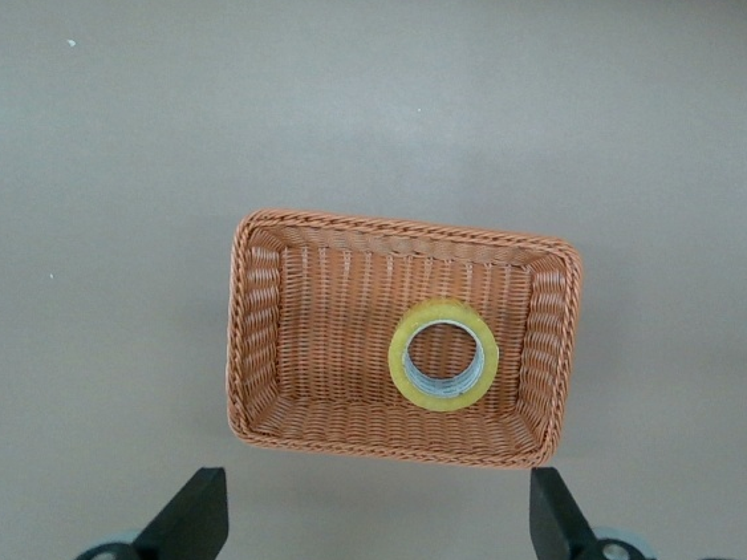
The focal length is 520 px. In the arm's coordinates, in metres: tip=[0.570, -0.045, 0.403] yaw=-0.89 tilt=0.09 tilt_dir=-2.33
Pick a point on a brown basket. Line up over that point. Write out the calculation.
Brown basket: at (324, 284)
Spot straight below the gripper: (398, 276)
Gap right in the picture ~ -0.081 m
Gap up in the picture ~ -0.008 m
Picture right, in the arm's axes = (cos(yaw), sin(yaw)) = (cos(-0.89), sin(-0.89)) = (0.629, -0.777)
Picture up, in the arm's axes = (-sin(yaw), cos(yaw)) = (0.777, 0.629)
Move = gap right * picture right + gap up * picture up = -0.081 * (0.629, -0.777) + (-0.008) * (0.777, 0.629) = (-0.057, 0.058) m
New position = tip + move = (0.570, -0.045) + (-0.057, 0.058) = (0.513, 0.013) m
Length of the move = sqrt((-0.057)**2 + 0.058**2) = 0.081 m
Lined up already (within 0.02 m)? 0.081 >= 0.02, so no
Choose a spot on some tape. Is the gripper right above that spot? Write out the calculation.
Tape: at (437, 394)
Spot straight below the gripper: (398, 276)
Gap right in the picture ~ 0.038 m
Gap up in the picture ~ -0.115 m
Picture right, in the arm's axes = (cos(yaw), sin(yaw)) = (cos(-0.89), sin(-0.89)) = (0.629, -0.777)
Picture up, in the arm's axes = (-sin(yaw), cos(yaw)) = (0.777, 0.629)
Move = gap right * picture right + gap up * picture up = 0.038 * (0.629, -0.777) + (-0.115) * (0.777, 0.629) = (-0.065, -0.102) m
New position = tip + move = (0.570, -0.045) + (-0.065, -0.102) = (0.505, -0.147) m
Length of the move = sqrt((-0.065)**2 + (-0.102)**2) = 0.121 m
Lined up (within 0.02 m)? 0.121 >= 0.02, so no
